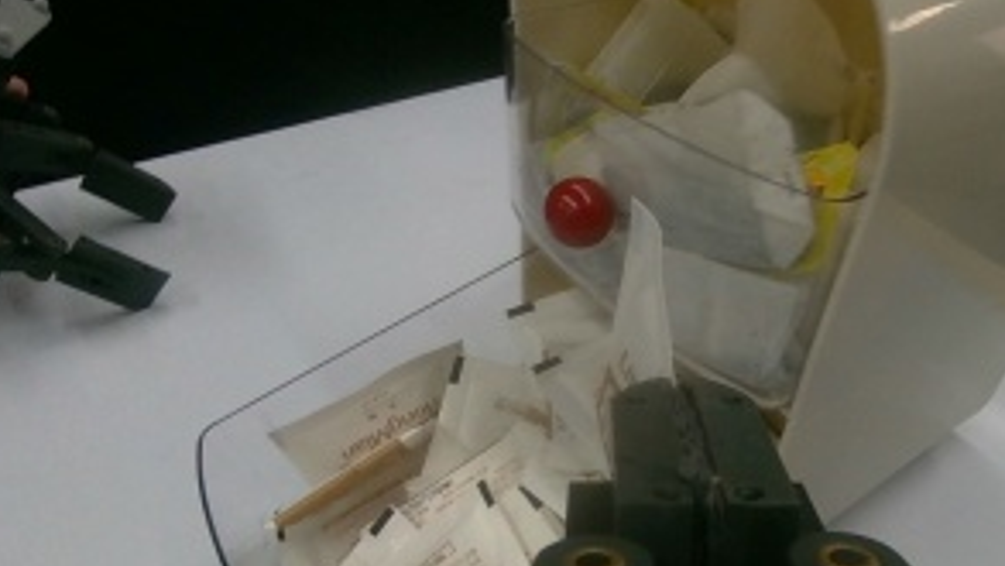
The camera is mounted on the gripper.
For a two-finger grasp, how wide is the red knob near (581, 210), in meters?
roughly 0.017 m
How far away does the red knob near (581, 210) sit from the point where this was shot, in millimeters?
roughly 178 mm
